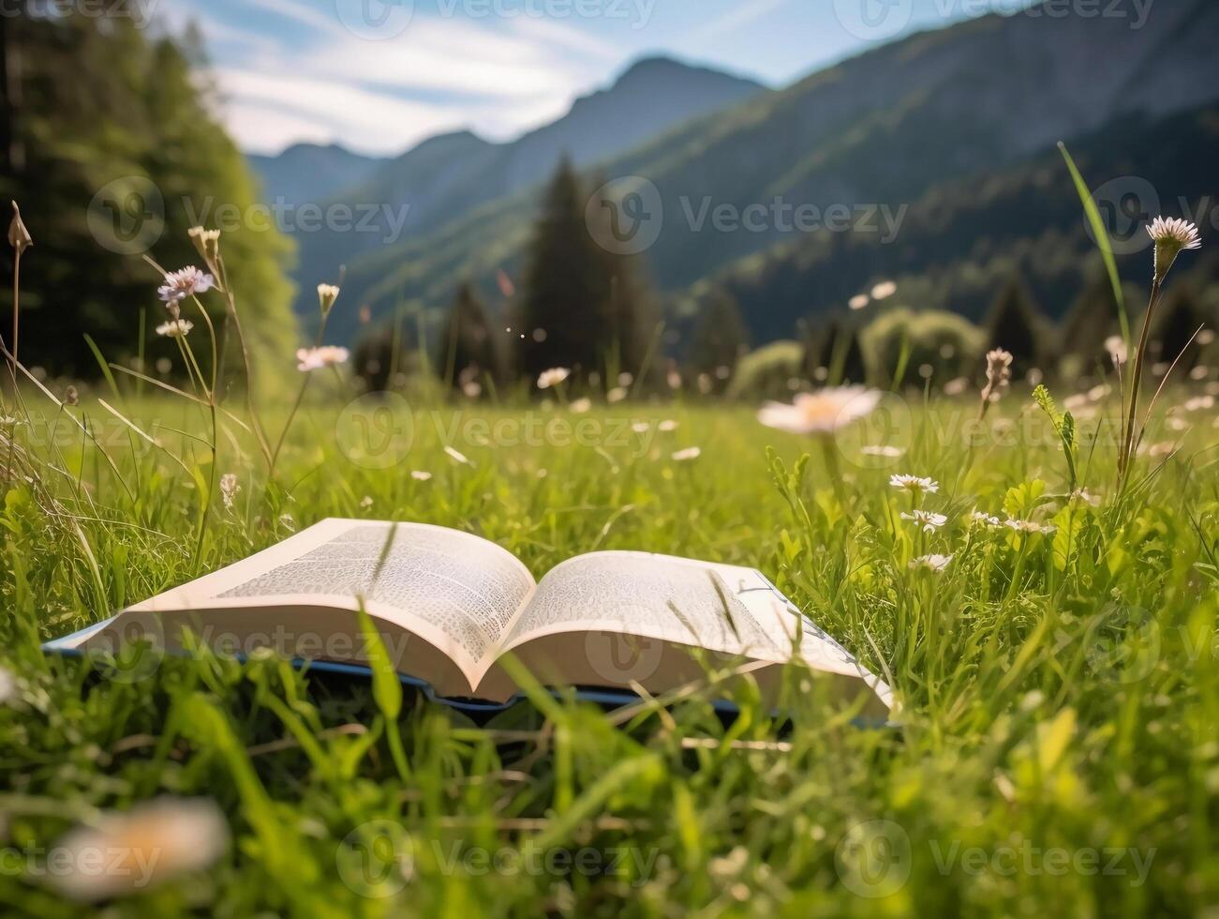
the open book actual length ... 10.6 inches.
the open book at <489, 611> distance from the book page at <399, 595> ... 1.2 inches.
measured depth of the open book ... 13.0 inches.
